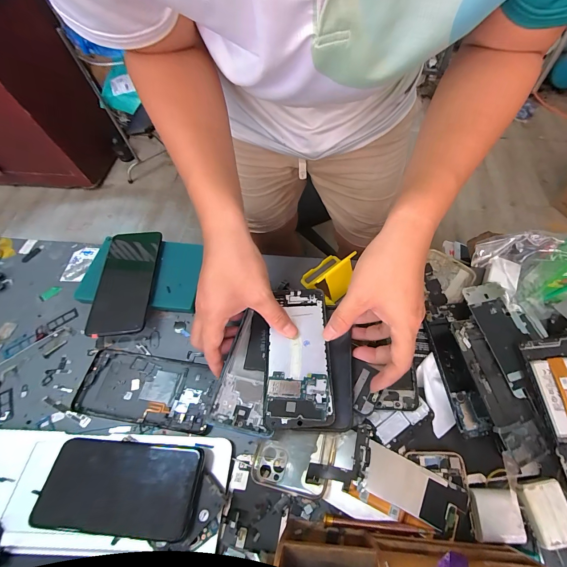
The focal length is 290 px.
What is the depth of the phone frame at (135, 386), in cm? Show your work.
Edges: (82, 380), (212, 403)
True size across the view ≈ 16.0 cm
Size in the image = √((212 − 82)² + (403 − 380)²) = 132 px
Depth = focal length × true size ÷ size in the image = 290 × 16.0 ÷ 132 = 35.2 cm
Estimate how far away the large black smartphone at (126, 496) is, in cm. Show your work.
Edges: (45, 481), (196, 497)
True size across the view ≈ 15.3 cm
Size in the image = √((196 − 45)² + (497 − 481)²) = 152 px
Depth = focal length × true size ÷ size in the image = 290 × 15.3 ÷ 152 = 29.2 cm
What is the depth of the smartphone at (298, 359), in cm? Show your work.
Edges: (298, 289), (298, 428)
True size across the view ≈ 16.0 cm
Size in the image = 428 − 289 = 139 px
Depth = focal length × true size ÷ size in the image = 290 × 16.0 ÷ 139 = 33.4 cm
